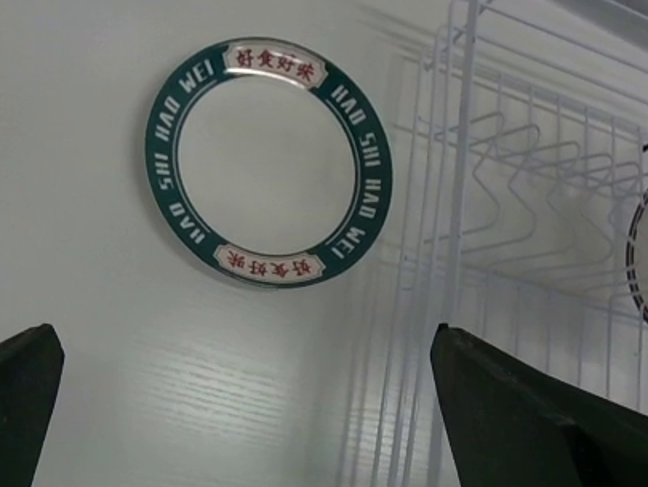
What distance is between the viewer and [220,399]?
0.395 m

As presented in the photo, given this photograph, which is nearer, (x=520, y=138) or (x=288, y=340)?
(x=288, y=340)

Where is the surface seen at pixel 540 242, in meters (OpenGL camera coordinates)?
(0.177, 0.000, -0.532)

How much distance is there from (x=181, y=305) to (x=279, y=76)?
18.2 cm

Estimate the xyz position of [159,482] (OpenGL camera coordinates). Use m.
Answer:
(-0.100, -0.145, -0.369)

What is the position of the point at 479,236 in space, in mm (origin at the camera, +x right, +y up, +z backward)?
(122, 5, -508)

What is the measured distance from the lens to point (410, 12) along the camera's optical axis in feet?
1.727

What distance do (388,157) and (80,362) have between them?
260 mm

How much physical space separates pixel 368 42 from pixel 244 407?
0.972ft

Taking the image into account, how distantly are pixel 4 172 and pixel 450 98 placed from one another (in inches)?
13.58

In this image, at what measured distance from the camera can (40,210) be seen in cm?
37.3

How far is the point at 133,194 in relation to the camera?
0.399 metres

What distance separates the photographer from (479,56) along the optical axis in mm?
548

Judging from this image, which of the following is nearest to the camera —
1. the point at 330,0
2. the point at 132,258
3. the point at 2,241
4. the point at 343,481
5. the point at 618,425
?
the point at 618,425

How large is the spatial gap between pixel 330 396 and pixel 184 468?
109 millimetres

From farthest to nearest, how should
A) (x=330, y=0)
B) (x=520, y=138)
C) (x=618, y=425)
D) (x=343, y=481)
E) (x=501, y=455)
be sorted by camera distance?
(x=520, y=138), (x=330, y=0), (x=343, y=481), (x=501, y=455), (x=618, y=425)

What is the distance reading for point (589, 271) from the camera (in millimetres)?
548

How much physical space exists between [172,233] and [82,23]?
0.154m

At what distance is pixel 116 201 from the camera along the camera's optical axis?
1.292ft

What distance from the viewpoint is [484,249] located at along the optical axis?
50.7 centimetres

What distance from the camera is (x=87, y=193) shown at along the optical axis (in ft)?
1.270

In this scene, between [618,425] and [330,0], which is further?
[330,0]

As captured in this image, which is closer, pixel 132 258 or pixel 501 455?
pixel 501 455
